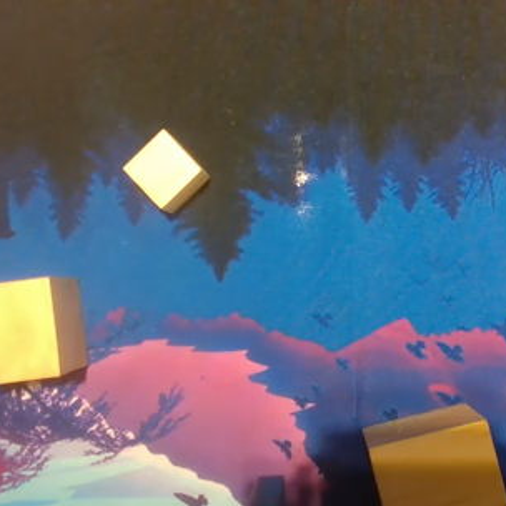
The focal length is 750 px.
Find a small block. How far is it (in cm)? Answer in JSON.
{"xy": [162, 168], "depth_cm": 39.5}
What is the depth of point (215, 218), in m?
0.424
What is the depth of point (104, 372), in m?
0.426
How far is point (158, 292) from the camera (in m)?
0.425
